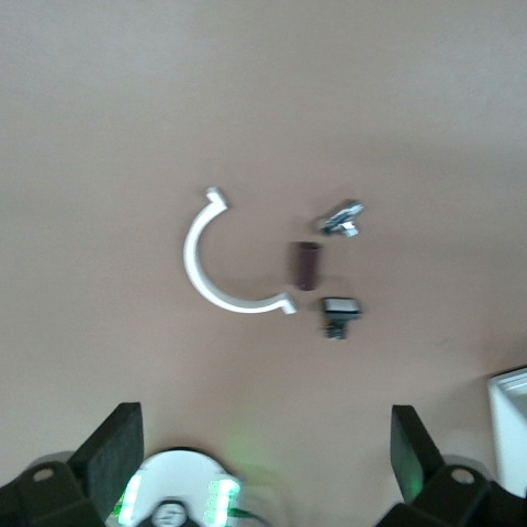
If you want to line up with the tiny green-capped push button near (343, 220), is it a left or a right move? right
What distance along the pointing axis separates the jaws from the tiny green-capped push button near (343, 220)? 39.3 cm
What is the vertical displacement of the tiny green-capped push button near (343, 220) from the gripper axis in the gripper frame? up by 9.0 cm
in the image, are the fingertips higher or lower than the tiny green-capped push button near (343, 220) lower
